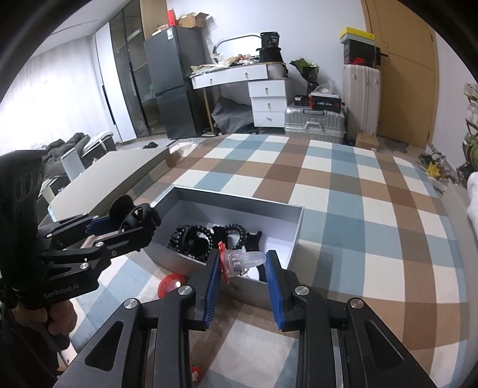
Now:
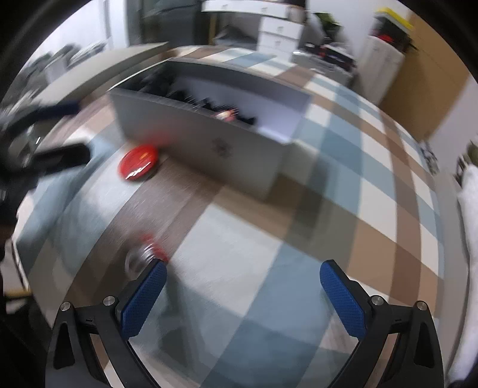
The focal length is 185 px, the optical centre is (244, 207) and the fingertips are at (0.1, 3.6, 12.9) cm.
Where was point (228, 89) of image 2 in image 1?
[232, 211]
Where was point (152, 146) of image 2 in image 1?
[179, 273]
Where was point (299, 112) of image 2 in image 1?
[295, 223]
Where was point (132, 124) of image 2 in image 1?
[159, 258]
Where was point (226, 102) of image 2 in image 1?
[232, 222]
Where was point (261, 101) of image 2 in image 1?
[261, 218]
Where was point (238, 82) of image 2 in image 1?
[238, 206]
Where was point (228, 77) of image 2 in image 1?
[230, 202]
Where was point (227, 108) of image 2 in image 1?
[235, 229]
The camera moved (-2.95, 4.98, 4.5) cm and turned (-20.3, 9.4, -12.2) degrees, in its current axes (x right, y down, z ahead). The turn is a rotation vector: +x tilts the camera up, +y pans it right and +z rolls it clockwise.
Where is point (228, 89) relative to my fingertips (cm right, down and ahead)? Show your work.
Match in image 1: (232, 211)
Lens distortion: too large to triangulate
Estimated depth ≈ 18.1 cm
Right of the camera ≈ -1.8 cm
Down from the camera ≈ -13.6 cm
From the fingertips = (right, down, depth) - fingertips = (-1.8, -13.6, 18.1) - (0.1, 3.6, 12.9) = (-1.9, -17.2, 5.2) cm
Is that point where the fingertips would close? no
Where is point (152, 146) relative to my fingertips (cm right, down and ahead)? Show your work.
Match in image 1: (179, 273)
Lens distortion: too large to triangulate
Estimated depth ≈ 16.2 cm
Right of the camera ≈ -9.3 cm
Down from the camera ≈ -6.2 cm
From the fingertips = (right, down, depth) - fingertips = (-9.3, -6.2, 16.2) - (0.1, 3.6, 12.9) = (-9.4, -9.8, 3.3) cm
Is that point where the fingertips would close? no
